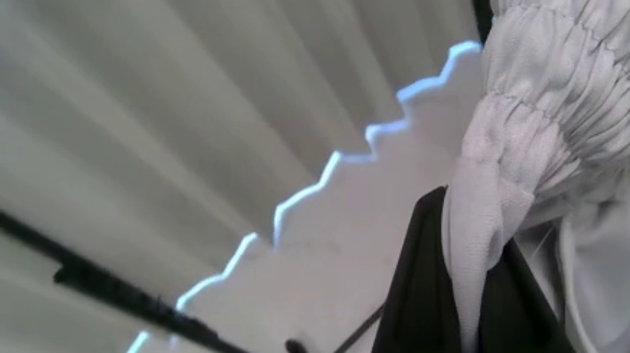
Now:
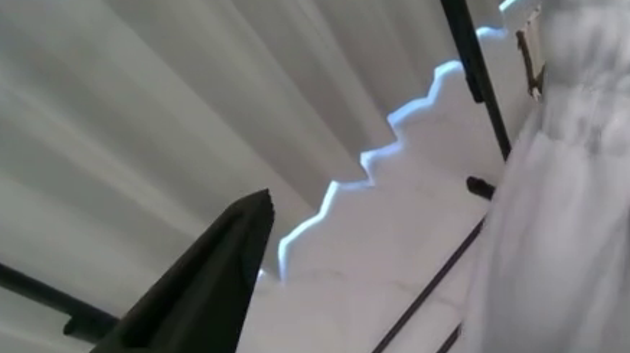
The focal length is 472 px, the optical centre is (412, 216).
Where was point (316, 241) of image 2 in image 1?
[313, 210]
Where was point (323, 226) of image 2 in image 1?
[322, 196]
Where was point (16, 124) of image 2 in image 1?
[17, 61]
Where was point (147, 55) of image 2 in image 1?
[158, 3]
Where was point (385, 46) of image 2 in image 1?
[402, 19]
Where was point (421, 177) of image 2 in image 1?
[425, 157]
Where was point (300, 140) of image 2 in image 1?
[306, 107]
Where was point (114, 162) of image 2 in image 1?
[115, 110]
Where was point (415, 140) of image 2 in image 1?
[422, 118]
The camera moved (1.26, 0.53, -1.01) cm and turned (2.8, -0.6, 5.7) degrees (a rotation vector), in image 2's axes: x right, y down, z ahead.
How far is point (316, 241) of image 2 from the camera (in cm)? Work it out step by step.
Same point in image 1: (313, 210)
Lens distortion: small
Corrected for the turn = (313, 210) rotated by (-2.8, 0.6, -5.7) degrees = (319, 243)
Parallax in x = 319 - 316 = 3 px, too small to triangulate
Estimated depth ≈ 151.1 cm
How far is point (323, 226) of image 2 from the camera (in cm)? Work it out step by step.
Same point in image 1: (322, 196)
Lens distortion: small
Corrected for the turn = (322, 196) rotated by (-2.8, 0.6, -5.7) degrees = (327, 228)
Parallax in x = 327 - 323 = 4 px, too small to triangulate
Estimated depth ≈ 152.8 cm
